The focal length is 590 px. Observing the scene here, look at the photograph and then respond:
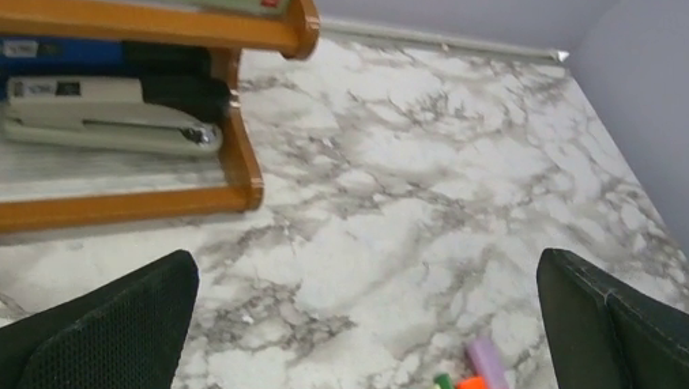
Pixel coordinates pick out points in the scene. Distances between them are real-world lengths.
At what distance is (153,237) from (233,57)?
153 millimetres

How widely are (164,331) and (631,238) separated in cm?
74.3

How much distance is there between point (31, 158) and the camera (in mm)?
432

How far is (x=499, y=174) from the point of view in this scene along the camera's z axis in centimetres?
68.5

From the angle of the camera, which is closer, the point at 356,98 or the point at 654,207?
the point at 356,98

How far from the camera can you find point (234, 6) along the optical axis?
37.8cm

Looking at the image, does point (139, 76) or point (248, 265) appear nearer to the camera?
point (139, 76)

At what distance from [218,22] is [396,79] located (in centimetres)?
35.3

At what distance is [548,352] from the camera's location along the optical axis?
0.565m

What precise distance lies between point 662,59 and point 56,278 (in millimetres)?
832

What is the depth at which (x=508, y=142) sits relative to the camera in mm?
731

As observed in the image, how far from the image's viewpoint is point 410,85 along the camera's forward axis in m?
0.700

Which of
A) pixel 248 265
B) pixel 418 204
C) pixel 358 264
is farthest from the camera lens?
pixel 418 204

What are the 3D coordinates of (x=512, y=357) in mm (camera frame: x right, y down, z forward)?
(158, 152, 542)

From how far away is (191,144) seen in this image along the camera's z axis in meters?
0.475

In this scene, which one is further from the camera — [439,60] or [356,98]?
[439,60]

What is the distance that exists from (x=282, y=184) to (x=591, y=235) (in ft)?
1.328

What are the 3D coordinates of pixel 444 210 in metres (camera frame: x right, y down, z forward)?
(0.105, 0.016, 0.607)

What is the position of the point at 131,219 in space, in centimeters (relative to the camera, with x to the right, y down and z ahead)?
(-15.2, 1.8, 43.9)

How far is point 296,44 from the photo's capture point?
387 mm

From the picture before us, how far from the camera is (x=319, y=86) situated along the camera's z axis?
2.044 ft

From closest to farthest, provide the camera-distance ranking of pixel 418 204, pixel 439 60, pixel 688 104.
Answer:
pixel 418 204 → pixel 439 60 → pixel 688 104

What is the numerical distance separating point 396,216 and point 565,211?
0.861 feet
